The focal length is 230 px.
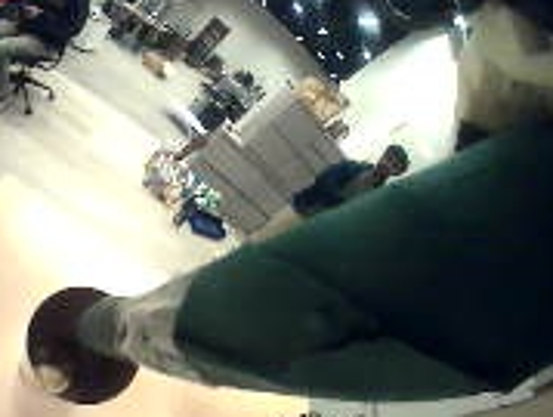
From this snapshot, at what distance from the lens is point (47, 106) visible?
128.1 cm

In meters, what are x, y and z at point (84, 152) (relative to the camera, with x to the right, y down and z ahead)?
(-1.420, -0.512, 1.390)

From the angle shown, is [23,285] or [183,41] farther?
[183,41]

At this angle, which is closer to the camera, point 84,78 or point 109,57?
point 84,78

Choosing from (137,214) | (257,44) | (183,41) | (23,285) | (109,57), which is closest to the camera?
(23,285)

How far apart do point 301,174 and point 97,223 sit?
1851 millimetres

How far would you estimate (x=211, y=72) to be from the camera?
4774mm

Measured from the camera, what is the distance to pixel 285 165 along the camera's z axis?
2301mm

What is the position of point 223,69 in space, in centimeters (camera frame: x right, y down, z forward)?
(-96.6, -314.2, 481.0)

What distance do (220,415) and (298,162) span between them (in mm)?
2136

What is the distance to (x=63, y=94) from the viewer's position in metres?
1.539

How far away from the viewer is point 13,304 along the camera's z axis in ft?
0.582

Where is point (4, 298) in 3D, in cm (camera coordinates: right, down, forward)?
(-39.9, 11.9, 16.9)

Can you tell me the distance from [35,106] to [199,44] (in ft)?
13.956

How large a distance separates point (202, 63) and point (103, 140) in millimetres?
3973

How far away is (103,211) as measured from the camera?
1.244 m

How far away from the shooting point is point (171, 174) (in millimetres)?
1900

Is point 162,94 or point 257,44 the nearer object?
point 162,94

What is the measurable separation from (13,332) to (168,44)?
5.614 meters

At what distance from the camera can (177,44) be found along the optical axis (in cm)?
409.9

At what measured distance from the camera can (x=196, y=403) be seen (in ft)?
1.172

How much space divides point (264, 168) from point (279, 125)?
437 millimetres

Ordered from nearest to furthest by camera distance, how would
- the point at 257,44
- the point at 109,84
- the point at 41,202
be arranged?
the point at 41,202, the point at 109,84, the point at 257,44
